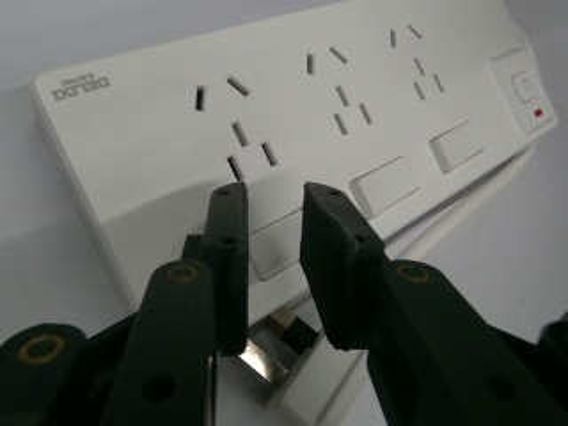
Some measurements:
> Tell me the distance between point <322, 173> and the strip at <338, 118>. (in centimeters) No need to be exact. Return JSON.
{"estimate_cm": 2}
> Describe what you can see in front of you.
A white power strip with three groups of socket holes lies at an angle on a pale surface, with a small switch and a red indicator at one end. My dark gripper fingers reach in from the bottom of the view, and below the strip, partly behind them, is a pale object with a shiny metal end. A white cable runs along the strip's lower side.
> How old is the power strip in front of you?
I can't tell how old the power strip is from this photo.
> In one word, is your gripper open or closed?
Open
